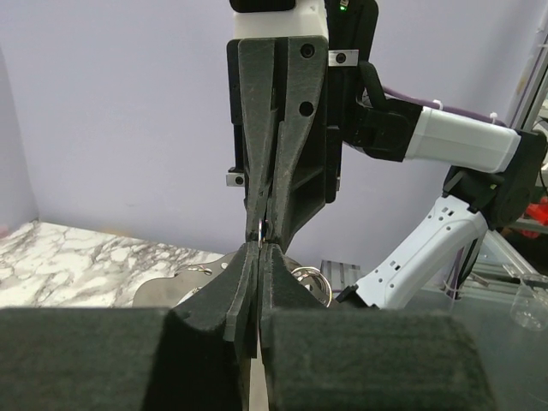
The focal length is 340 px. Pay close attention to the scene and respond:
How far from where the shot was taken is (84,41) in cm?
67.2

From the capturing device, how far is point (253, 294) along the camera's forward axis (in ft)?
0.32

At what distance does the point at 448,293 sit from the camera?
2.513 ft

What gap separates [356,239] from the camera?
2.605 ft

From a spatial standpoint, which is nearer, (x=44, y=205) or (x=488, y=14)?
(x=488, y=14)

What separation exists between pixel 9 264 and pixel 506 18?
3.424 ft

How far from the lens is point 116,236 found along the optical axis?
0.82 m

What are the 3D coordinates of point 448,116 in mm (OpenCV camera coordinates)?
(181, -99, 352)

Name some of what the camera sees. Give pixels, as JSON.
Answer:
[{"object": "keyring", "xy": [260, 228]}]

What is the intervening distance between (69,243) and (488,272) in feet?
3.43

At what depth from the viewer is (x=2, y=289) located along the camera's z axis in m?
0.62

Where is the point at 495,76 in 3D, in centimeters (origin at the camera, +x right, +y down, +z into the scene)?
(39.9, -24.3, 60.5)

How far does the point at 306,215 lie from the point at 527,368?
647 millimetres

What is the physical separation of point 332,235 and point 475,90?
0.41 meters

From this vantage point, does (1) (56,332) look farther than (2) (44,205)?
No

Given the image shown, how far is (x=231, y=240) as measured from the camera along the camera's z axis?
831 mm

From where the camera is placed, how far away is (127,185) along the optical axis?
802mm

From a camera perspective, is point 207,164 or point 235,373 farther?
point 207,164
